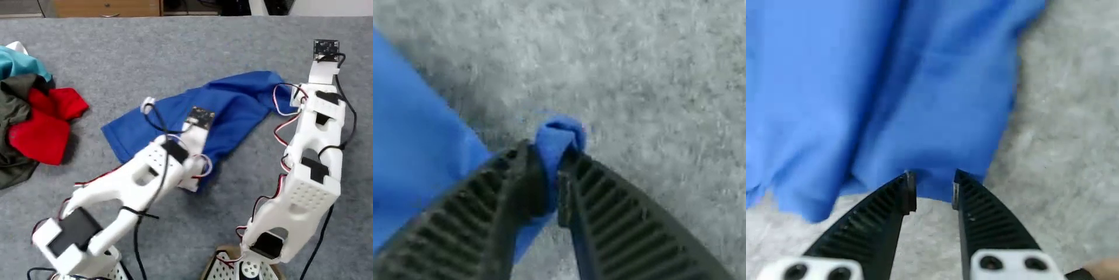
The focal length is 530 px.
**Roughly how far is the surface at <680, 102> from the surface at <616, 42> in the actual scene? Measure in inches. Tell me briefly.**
approx 1.1 inches

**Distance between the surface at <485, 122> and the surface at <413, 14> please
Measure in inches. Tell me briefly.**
Around 1.5 inches.

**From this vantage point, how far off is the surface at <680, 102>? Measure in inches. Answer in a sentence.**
It's about 6.6 inches away.

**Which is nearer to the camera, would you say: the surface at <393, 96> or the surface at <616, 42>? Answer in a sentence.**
It's the surface at <393, 96>.

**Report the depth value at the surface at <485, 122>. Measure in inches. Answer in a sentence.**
It's about 6.3 inches away.

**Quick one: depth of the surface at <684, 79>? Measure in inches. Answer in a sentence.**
It's 6.6 inches away.

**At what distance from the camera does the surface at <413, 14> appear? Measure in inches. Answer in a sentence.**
I'd say 6.4 inches.

